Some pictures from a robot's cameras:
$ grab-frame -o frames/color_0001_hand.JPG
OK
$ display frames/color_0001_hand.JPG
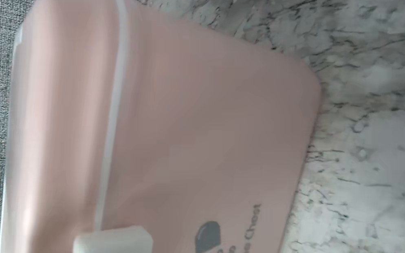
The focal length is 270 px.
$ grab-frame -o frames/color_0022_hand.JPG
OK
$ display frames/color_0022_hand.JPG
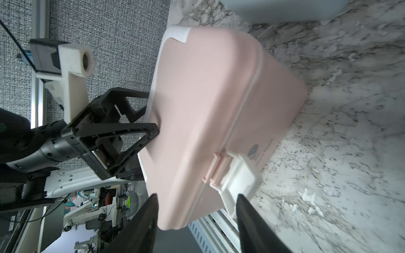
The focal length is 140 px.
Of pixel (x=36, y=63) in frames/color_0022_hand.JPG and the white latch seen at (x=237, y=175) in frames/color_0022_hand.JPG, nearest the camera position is the white latch seen at (x=237, y=175) in frames/color_0022_hand.JPG.
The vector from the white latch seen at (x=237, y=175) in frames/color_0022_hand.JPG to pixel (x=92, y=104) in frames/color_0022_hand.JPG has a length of 206 millimeters.
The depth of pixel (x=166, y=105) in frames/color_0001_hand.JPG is 106 millimeters.
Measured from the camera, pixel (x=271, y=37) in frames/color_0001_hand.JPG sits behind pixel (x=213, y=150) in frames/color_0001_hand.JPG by 87 millimeters.
